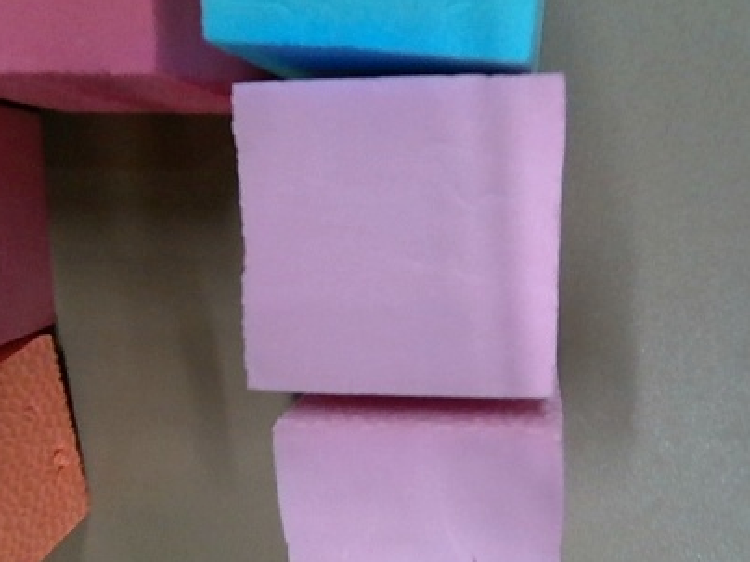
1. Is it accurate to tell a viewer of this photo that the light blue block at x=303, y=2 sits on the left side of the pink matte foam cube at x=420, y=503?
yes
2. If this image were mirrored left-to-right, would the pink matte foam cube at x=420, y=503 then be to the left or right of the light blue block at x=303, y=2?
left
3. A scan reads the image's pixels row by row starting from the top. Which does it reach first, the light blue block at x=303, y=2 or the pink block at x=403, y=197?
the light blue block
